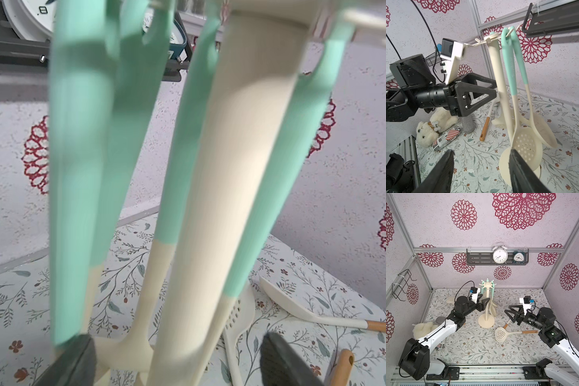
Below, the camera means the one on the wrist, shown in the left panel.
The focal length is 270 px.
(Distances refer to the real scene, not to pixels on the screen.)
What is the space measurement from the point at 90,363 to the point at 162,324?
0.088ft

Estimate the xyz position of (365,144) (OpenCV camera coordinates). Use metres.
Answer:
(0.373, -0.097, 0.593)

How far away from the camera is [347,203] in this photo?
64.3 cm

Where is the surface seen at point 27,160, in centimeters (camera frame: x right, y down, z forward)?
(-27.6, -5.1, 43.9)

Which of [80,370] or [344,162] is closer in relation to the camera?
[80,370]

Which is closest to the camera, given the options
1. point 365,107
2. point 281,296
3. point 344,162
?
point 281,296

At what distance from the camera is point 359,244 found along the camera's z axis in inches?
25.49

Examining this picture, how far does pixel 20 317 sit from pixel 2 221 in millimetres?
158

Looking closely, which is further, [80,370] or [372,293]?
[372,293]

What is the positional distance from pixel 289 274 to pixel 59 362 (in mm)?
613

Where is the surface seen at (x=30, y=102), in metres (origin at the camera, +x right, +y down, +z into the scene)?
(-0.249, -0.129, 0.402)

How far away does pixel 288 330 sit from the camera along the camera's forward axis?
1.587 feet

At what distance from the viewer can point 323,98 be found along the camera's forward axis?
0.268 feet

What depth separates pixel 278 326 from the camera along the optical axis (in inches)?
19.14

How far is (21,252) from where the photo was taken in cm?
49.9

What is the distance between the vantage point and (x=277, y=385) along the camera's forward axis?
0.274ft

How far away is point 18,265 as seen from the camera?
0.48 metres

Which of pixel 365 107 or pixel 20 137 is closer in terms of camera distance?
pixel 20 137

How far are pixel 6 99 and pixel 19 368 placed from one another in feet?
1.13

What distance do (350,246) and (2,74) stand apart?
760 mm

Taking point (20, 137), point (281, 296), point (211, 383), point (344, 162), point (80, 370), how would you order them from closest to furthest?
point (80, 370) < point (211, 383) < point (20, 137) < point (281, 296) < point (344, 162)

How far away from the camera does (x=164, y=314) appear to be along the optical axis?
0.315 feet

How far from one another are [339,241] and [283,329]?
0.30 meters
